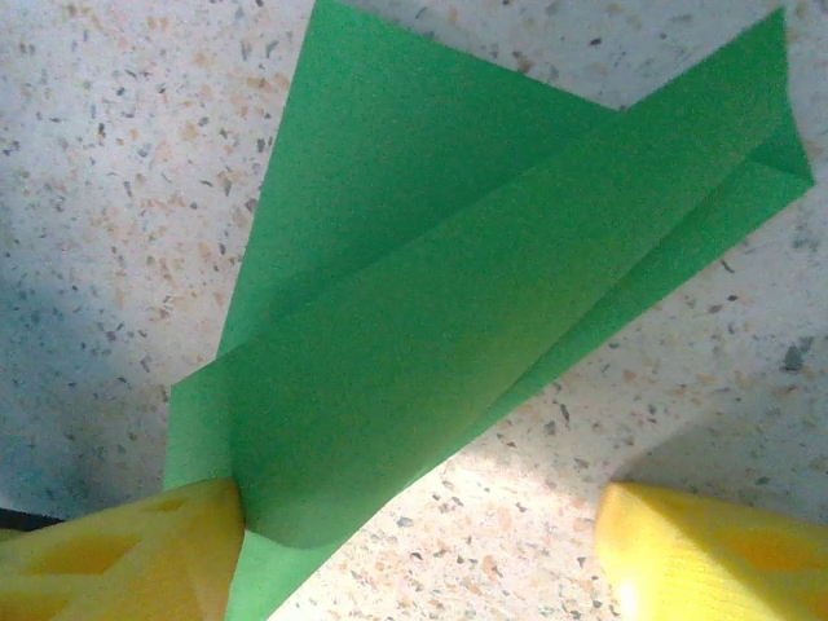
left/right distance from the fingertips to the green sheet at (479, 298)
8 mm to the right
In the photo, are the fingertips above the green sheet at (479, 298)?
no
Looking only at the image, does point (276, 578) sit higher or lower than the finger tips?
lower
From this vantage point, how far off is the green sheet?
77 mm
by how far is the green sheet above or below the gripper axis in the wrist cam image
40 mm up
